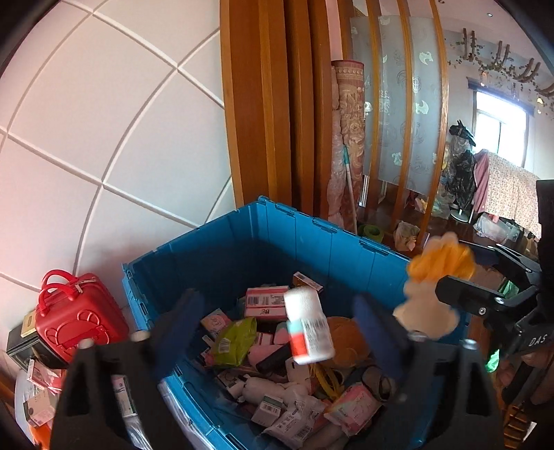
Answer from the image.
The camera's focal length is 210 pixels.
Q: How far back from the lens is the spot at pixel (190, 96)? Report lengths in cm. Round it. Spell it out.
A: Fifty centimetres
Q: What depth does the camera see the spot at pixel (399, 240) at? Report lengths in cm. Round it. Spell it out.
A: One hundred sixteen centimetres
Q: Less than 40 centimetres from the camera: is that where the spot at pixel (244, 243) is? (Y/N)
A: N
